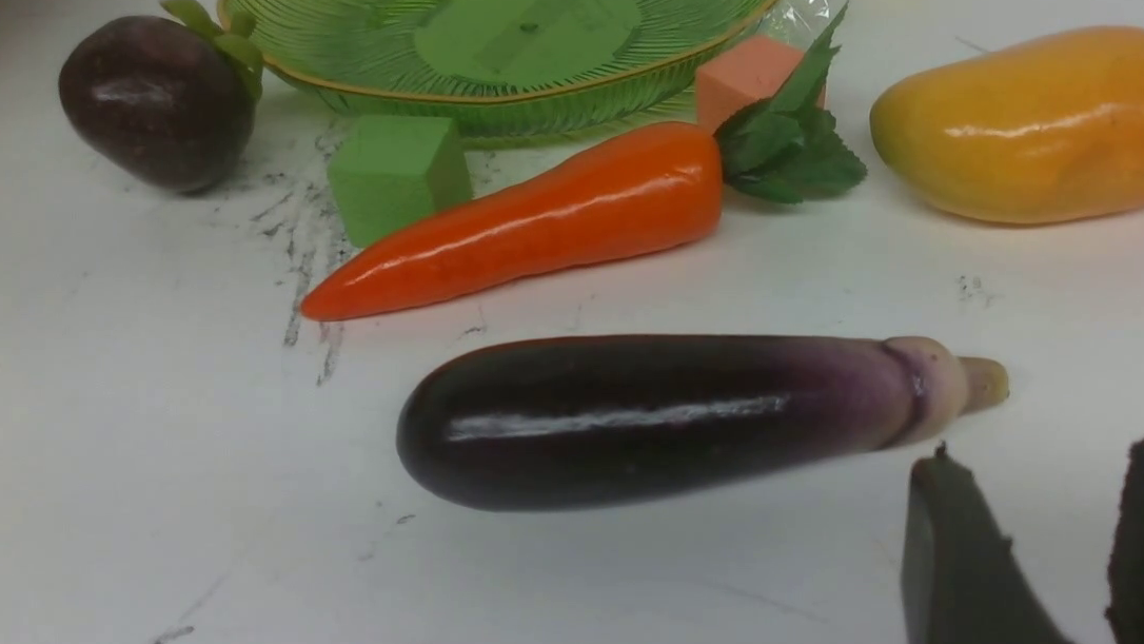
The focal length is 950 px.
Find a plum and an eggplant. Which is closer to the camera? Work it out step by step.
Plum: at (158, 80), depth ≈ 32.3 cm
Eggplant: at (560, 423), depth ≈ 23.5 cm
Depths: 23.5 < 32.3
Closer: eggplant
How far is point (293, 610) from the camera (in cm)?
24.2
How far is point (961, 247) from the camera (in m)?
0.328
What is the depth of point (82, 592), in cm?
24.9
